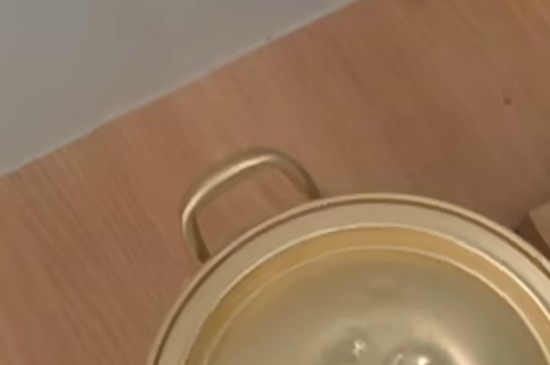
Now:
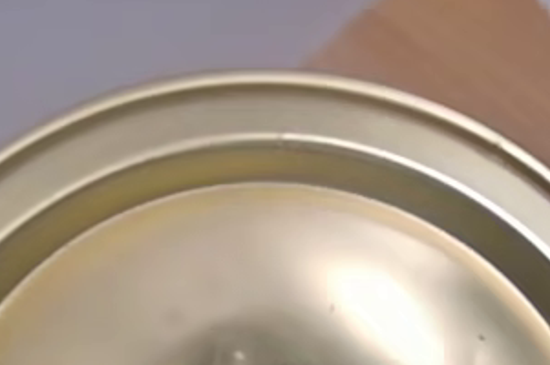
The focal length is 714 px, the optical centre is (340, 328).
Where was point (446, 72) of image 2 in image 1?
[536, 21]
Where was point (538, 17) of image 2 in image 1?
out of view
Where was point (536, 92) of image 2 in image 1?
out of view
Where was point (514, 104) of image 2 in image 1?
out of view
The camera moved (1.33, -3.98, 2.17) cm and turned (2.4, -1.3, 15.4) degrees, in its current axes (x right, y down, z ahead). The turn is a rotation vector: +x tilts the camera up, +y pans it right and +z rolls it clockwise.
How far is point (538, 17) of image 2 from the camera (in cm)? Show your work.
In image 1: out of view, so can't triangulate
Depth by eye ≈ 34.5 cm
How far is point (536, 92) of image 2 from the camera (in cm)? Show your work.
In image 1: out of view, so can't triangulate
Depth by eye ≈ 33.6 cm
